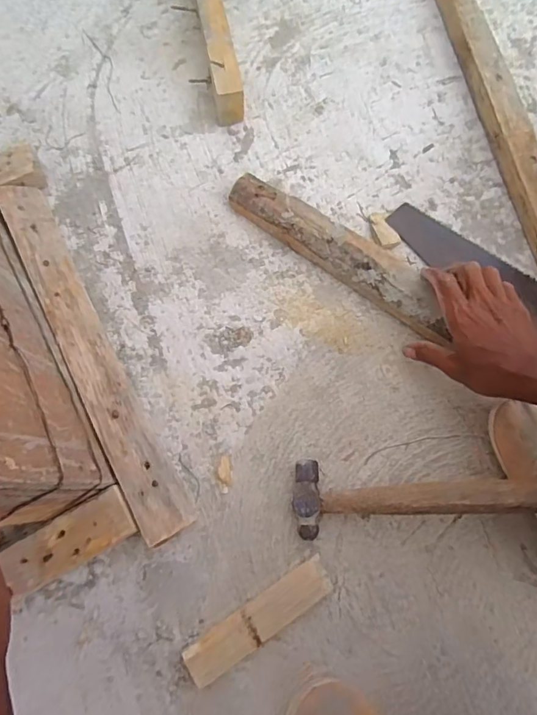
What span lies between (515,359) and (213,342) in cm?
32.8

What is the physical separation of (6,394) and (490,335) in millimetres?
429

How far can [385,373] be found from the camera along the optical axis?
0.56 meters

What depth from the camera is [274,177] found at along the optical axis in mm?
636

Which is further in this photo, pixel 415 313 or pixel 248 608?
pixel 415 313

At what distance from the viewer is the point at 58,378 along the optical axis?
0.49m

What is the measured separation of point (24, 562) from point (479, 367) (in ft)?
1.57

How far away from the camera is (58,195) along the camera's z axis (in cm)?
62.8

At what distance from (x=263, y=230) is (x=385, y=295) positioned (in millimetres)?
180

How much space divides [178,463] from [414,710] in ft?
1.10

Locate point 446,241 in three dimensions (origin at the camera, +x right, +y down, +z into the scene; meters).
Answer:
(0.231, -0.151, 0.605)

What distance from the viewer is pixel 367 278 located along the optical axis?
565 mm

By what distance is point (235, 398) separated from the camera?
561 millimetres

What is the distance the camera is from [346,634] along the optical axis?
0.50 meters

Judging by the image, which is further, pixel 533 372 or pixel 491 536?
pixel 491 536

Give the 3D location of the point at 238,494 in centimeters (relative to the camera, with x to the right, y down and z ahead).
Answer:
(-3.3, 14.8, 53.3)

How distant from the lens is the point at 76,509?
1.614 feet

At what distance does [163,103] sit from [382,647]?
2.379 ft

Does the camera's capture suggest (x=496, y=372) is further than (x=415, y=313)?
No

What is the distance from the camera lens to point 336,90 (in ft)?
2.18

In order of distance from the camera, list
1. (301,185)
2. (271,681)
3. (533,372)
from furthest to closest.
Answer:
(301,185)
(271,681)
(533,372)

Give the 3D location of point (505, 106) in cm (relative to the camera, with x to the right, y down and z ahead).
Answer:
(31.9, -33.8, 61.3)

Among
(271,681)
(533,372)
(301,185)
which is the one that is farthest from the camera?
(301,185)
